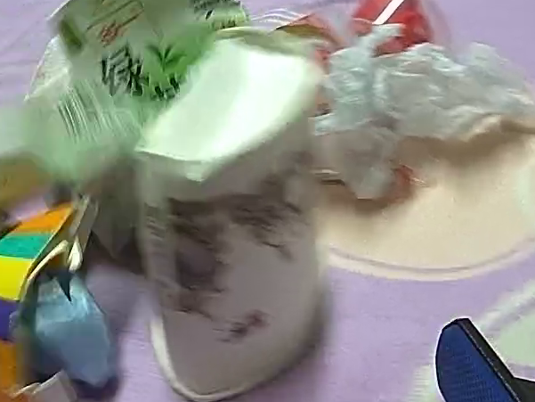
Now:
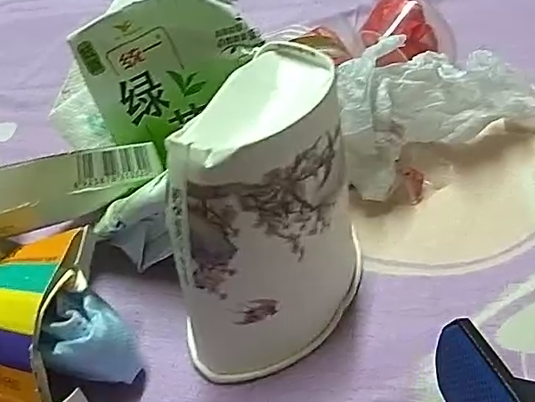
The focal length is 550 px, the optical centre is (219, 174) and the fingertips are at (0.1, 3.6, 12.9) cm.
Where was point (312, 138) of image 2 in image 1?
[298, 139]
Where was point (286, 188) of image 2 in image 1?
[272, 194]
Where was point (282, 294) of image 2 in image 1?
[271, 305]
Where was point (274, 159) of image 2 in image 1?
[262, 164]
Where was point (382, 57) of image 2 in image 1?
[378, 47]
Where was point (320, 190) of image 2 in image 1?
[305, 191]
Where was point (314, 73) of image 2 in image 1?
[302, 66]
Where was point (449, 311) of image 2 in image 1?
[446, 315]
